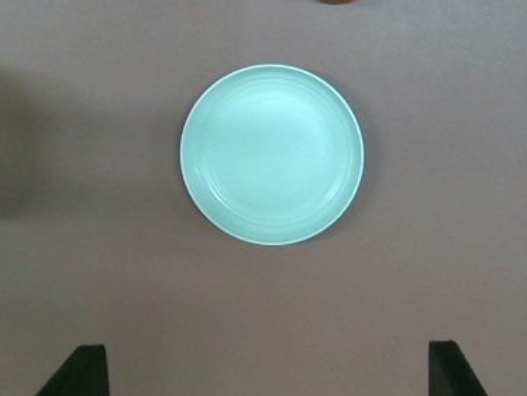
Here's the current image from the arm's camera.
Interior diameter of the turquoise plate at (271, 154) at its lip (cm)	18.3
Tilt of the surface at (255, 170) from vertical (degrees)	89
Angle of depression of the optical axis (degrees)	74
